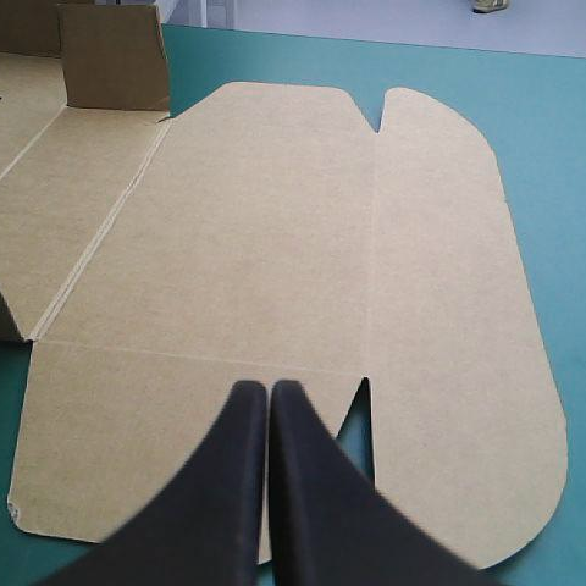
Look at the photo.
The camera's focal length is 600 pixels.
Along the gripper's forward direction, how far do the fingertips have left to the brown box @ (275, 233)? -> About 29.6 centimeters, forward only.
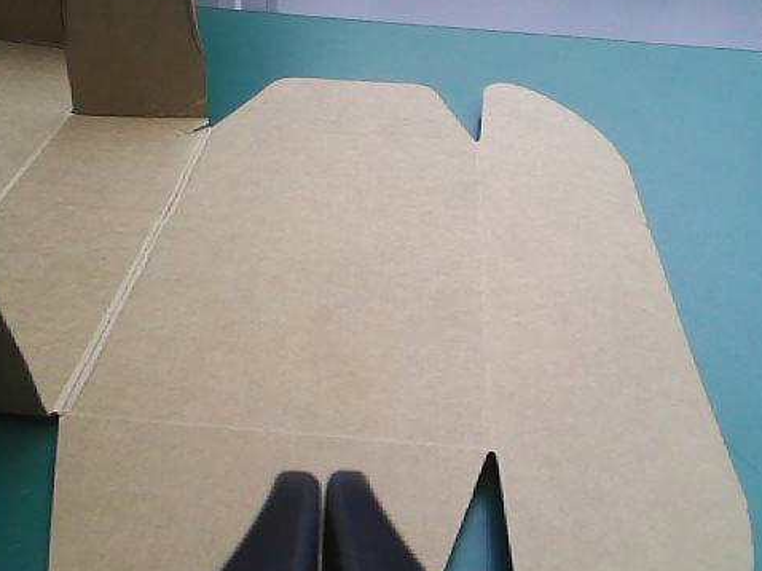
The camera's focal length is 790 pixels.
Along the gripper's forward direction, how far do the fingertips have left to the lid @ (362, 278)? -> About 29.8 centimeters, forward only.
